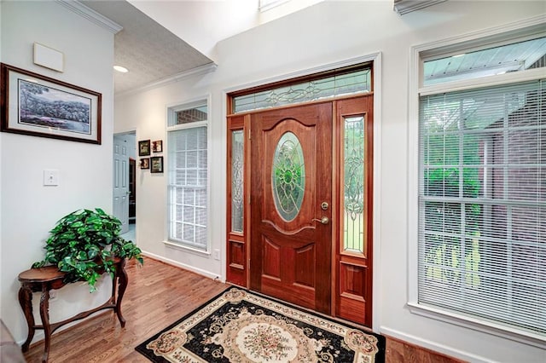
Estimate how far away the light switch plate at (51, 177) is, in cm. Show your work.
Edge pixels: (51, 169), (51, 186)
True size: about 13.8 cm
Size in the image = 186 - 169 = 17 px
Focal length: about 220 px
Depth = focal length * true size / size in the image = 220 * 13.8 / 17 = 178.6 cm
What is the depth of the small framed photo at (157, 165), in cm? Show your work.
Edge pixels: (156, 156), (156, 173)
True size: about 26.3 cm
Size in the image = 173 - 156 = 17 px
Depth = focal length * true size / size in the image = 220 * 26.3 / 17 = 340.4 cm
